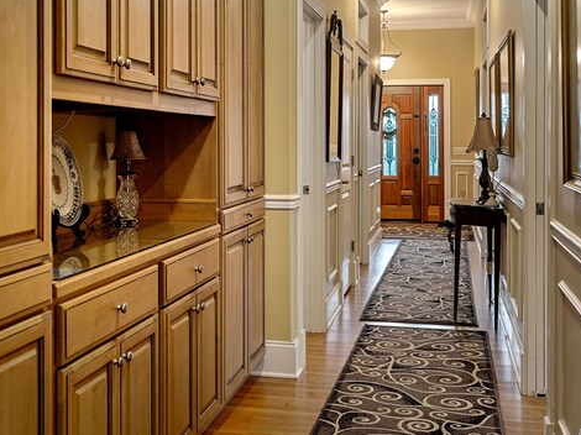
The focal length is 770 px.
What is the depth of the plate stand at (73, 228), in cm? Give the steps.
Edges: (54, 209), (54, 253)
True span ≈ 15.9 cm
Apparent span = 253 - 209 = 44 px
Distance from the camera = focal length × true span / apparent span = 770 × 15.9 / 44 = 278.2 cm
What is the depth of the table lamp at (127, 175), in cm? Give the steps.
Edges: (127, 130), (127, 228)
True span ≈ 39.1 cm
Apparent span = 228 - 130 = 98 px
Distance from the camera = focal length × true span / apparent span = 770 × 39.1 / 98 = 307.2 cm
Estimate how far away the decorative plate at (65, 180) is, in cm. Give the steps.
Edges: (62, 138), (66, 227)
True span ≈ 31.7 cm
Apparent span = √((66 - 62)² + (227 - 138)²) = 89 px
Distance from the camera = focal length × true span / apparent span = 770 × 31.7 / 89 = 274.3 cm
